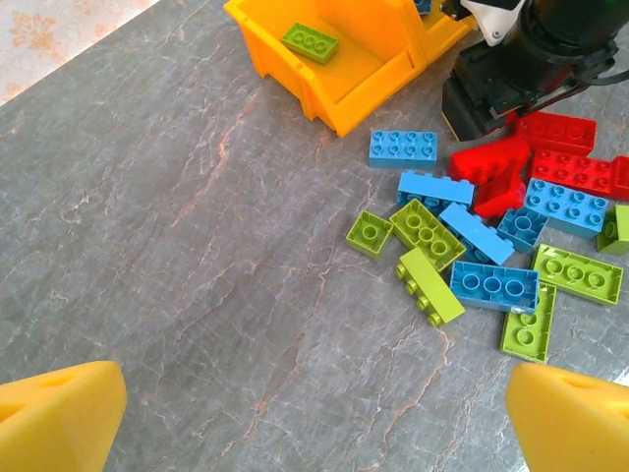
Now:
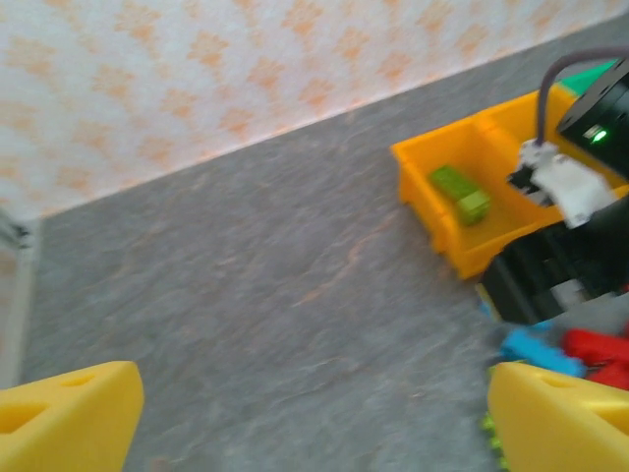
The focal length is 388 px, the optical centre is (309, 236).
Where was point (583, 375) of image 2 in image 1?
[478, 192]
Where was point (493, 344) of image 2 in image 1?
[389, 194]
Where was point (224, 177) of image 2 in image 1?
[48, 108]
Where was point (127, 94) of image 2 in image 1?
out of view
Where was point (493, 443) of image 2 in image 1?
[411, 287]
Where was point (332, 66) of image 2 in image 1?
out of view
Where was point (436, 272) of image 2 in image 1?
[317, 140]
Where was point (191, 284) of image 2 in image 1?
[45, 243]
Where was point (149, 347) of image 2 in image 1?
[16, 329]
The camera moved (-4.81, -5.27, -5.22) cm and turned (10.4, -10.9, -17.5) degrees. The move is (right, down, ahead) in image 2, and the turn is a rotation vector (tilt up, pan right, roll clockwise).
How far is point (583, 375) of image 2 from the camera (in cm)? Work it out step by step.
Same point in image 1: (478, 192)
Lens distortion: small
Without the rotation = (478, 192) rotated by (-10.4, 10.9, 17.5) degrees = (571, 332)
Disparity in y = 332 - 375 = -43 px
Pixels from centre = 332 - 236 = 96 px
Depth = (focal length * move down - pixels from centre * move ahead) / disparity = (388 * (-5.27) - 96 * (-5.22)) / (-43) = (-2044.76 - (-501.12)) / (-43) = -1543.64 / (-43) = 35.9 cm
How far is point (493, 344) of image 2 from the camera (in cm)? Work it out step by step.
Same point in image 1: (389, 194)
Lens distortion: small
Without the rotation = (389, 194) rotated by (-10.4, 10.9, 17.5) degrees = (468, 303)
Disparity in y = 303 - 344 = -41 px
Pixels from centre = 303 - 236 = 67 px
Depth = (focal length * move down - pixels from centre * move ahead) / disparity = (388 * (-5.27) - 67 * (-5.22)) / (-41) = (-2044.76 - (-349.74)) / (-41) = -1695.02 / (-41) = 41.3 cm
